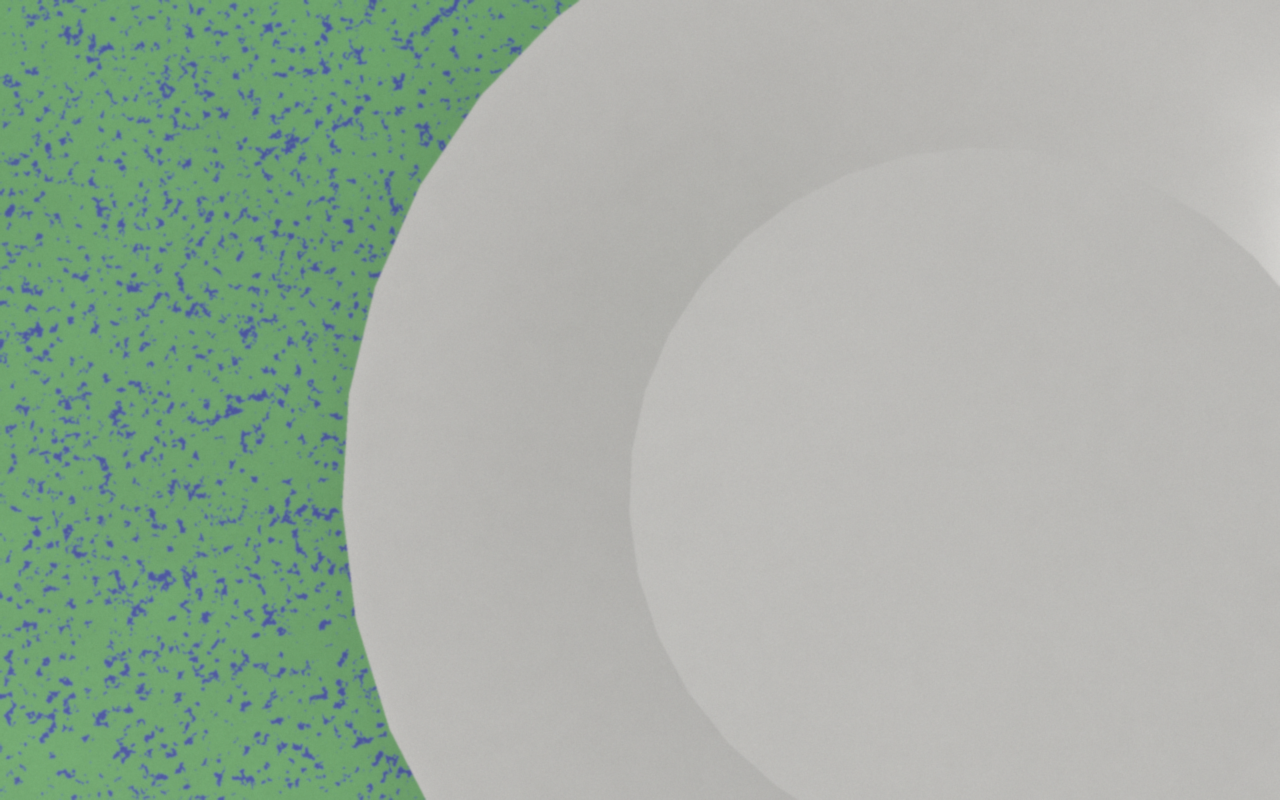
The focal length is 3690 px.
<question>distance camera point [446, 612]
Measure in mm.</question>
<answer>506</answer>
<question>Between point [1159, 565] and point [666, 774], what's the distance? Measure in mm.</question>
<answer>76</answer>
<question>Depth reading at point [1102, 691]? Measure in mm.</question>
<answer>514</answer>
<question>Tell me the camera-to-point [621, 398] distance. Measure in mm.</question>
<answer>523</answer>
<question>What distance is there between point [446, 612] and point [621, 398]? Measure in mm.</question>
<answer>41</answer>
